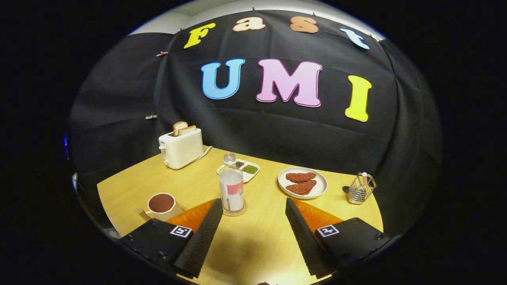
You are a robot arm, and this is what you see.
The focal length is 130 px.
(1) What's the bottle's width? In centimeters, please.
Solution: about 5.2 cm
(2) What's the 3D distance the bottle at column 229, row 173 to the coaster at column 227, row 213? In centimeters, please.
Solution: about 13.9 cm
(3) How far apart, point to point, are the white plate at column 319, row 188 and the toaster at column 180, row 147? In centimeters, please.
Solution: about 58.6 cm
